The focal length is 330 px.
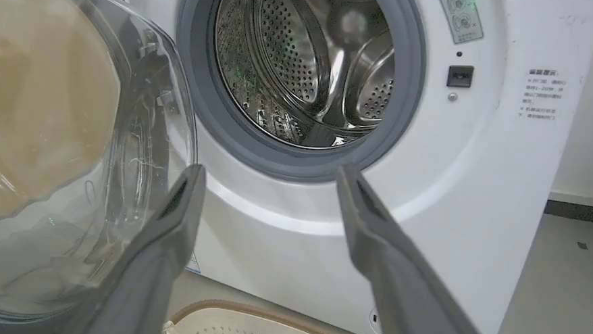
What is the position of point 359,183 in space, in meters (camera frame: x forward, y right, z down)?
(0.103, 0.019, 0.005)

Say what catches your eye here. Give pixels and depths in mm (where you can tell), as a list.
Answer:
- drum (306, 49): 781 mm
- washer (510, 151): 346 mm
- bowl (3, 132)

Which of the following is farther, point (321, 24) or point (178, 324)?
point (321, 24)

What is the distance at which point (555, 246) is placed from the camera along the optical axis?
789 millimetres

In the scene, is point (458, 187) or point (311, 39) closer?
point (458, 187)

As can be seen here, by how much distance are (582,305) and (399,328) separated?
810mm

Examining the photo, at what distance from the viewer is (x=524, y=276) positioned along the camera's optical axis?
72.0 centimetres

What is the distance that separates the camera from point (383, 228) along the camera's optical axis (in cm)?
8.8

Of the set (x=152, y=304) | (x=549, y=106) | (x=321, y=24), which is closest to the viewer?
(x=152, y=304)

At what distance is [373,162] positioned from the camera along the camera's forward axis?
0.436m

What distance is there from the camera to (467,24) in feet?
1.051

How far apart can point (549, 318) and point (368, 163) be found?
503 millimetres

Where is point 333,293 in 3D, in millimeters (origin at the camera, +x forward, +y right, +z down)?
(564, 59, 207)

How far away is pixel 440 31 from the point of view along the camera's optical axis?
0.332m

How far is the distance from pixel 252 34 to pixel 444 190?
598 millimetres

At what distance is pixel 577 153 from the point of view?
0.778 meters

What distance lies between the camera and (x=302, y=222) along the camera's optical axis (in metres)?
0.528

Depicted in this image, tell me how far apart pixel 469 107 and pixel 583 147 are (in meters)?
0.609
